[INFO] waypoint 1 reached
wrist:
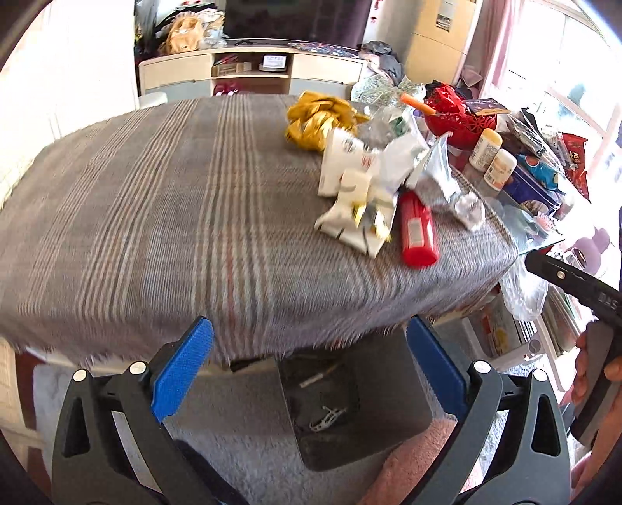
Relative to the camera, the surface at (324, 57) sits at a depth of 112.1 cm.
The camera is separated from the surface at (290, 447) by 36.1 cm.
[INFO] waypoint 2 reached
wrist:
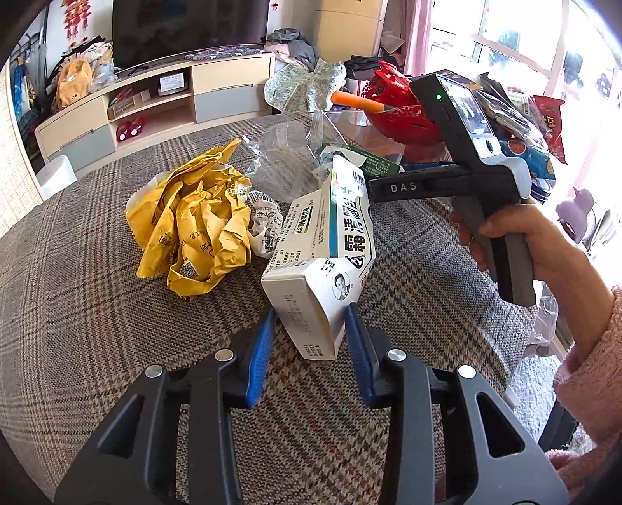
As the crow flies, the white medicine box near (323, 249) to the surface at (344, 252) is 1.2 cm.
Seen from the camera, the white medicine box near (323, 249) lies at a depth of 12.5 cm.
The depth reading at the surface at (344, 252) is 12.9 cm.
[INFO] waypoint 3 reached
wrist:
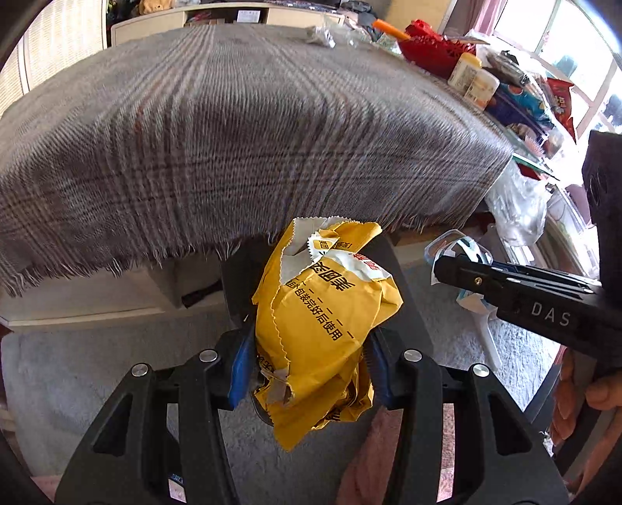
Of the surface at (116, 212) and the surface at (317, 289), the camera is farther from the surface at (116, 212).
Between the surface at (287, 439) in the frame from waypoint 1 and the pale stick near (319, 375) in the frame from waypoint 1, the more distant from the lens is the pale stick near (319, 375) in the frame from waypoint 1.
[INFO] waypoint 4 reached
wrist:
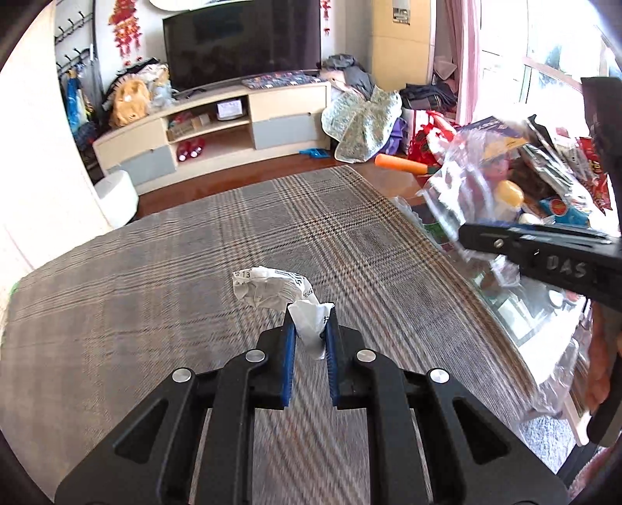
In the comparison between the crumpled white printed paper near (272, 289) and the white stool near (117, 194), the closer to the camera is the crumpled white printed paper.
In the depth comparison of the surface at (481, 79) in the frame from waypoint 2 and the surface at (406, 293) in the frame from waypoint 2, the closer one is the surface at (406, 293) in the frame from waypoint 2.
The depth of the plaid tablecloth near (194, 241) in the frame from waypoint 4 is 33.6 cm.
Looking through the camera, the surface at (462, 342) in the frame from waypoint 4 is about 21.6 cm away.
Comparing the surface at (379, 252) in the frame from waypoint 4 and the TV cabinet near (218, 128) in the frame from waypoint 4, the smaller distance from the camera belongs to the surface at (379, 252) in the frame from waypoint 4.
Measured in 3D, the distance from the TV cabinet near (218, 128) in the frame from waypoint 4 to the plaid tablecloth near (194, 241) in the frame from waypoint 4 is 114.8 cm.
